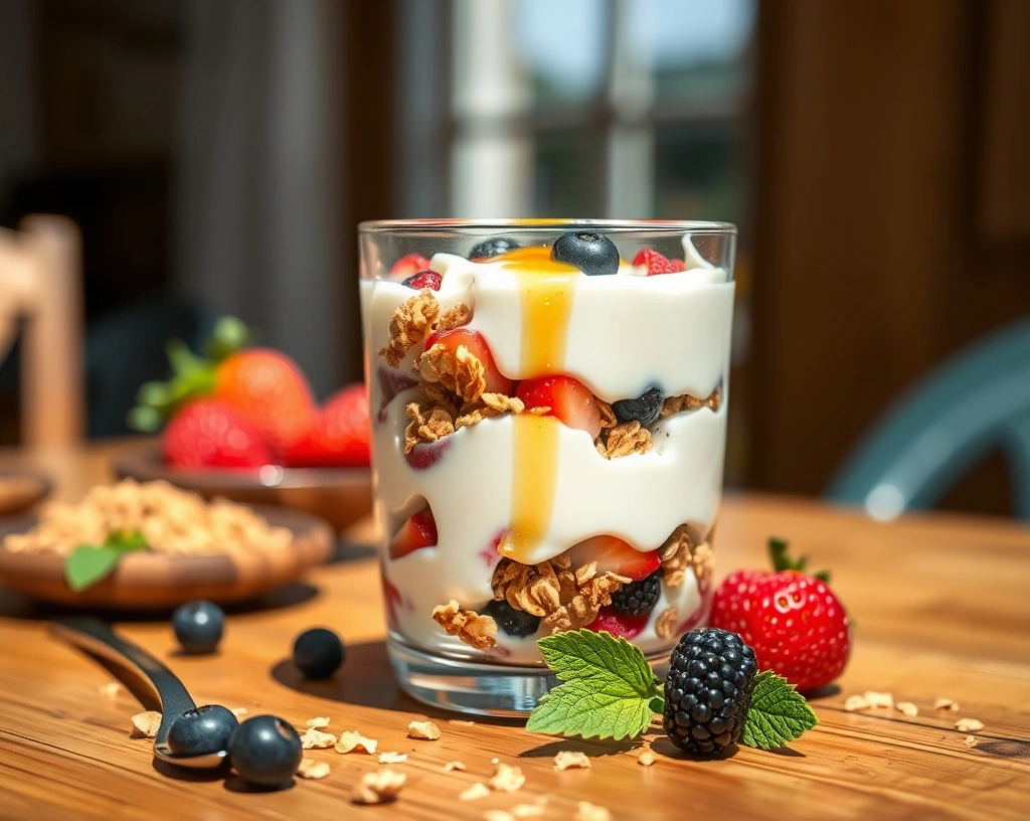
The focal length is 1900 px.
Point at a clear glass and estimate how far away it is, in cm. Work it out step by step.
Location: (544, 442)
Opposite edges: (499, 714), (576, 223)
Size in the image = √((576 - 499)² + (714 - 223)²) = 497 px
Real size ≈ 9.6 cm
Depth = focal length · real size / size in the image = 1900 · 9.6 / 497 = 36.7 cm
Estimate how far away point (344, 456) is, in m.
0.565
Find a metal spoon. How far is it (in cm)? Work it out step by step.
Location: (147, 670)
Opposite edges: (77, 616), (217, 765)
Size in the image = √((217 - 77)² + (765 - 616)²) = 204 px
Real size ≈ 4.4 cm
Depth = focal length · real size / size in the image = 1900 · 4.4 / 204 = 41.0 cm
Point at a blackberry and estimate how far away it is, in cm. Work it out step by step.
Location: (708, 690)
Opposite edges: (695, 752), (720, 630)
Size in the image = √((720 - 695)² + (752 - 630)²) = 125 px
Real size ≈ 2.3 cm
Depth = focal length · real size / size in the image = 1900 · 2.3 / 125 = 35.0 cm
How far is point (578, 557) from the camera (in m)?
0.367
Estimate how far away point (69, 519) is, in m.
0.484
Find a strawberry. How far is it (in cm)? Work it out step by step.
Location: (787, 620)
Opposite edges: (733, 572), (843, 671)
Size in the image = √((843 - 733)² + (671 - 572)²) = 148 px
Real size ≈ 3.0 cm
Depth = focal length · real size / size in the image = 1900 · 3.0 / 148 = 38.5 cm
